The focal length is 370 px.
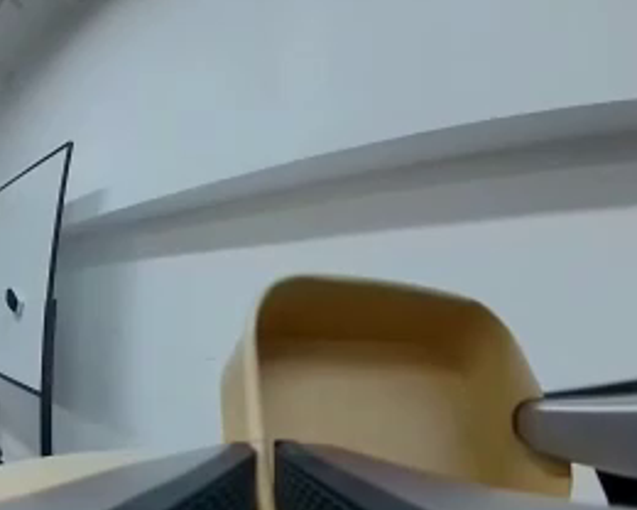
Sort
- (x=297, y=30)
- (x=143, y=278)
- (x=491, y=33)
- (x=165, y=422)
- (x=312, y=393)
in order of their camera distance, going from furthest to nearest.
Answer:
(x=143, y=278) → (x=165, y=422) → (x=297, y=30) → (x=491, y=33) → (x=312, y=393)

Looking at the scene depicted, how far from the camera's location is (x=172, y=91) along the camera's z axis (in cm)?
116.4

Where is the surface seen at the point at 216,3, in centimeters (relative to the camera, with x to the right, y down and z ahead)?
(-34.0, -92.2, 116.0)

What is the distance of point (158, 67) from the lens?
1.240 metres

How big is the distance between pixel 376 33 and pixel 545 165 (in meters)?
0.502

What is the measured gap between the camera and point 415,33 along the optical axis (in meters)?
0.805

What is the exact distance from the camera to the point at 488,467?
0.555 feet

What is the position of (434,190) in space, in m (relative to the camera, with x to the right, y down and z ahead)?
(0.275, -0.152, 0.862)

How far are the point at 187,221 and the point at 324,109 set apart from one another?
0.624 m

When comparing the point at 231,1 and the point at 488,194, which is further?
the point at 231,1

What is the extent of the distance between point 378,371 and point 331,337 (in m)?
0.029

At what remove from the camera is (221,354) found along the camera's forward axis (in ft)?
3.431

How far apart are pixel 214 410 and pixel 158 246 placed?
625 mm

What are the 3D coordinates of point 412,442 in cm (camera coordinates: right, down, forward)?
(4.6, 8.6, 16.1)

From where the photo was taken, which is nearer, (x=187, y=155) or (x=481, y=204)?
(x=481, y=204)

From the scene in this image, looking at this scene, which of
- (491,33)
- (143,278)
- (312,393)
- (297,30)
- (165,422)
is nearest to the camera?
(312,393)

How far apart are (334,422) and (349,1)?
107.8 cm

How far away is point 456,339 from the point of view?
19.5 centimetres

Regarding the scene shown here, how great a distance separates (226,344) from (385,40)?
3.038ft

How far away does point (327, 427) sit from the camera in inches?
5.81

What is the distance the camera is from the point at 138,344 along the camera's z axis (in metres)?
1.224

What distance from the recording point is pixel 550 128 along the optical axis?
695 mm

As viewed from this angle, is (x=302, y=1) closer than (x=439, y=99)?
No
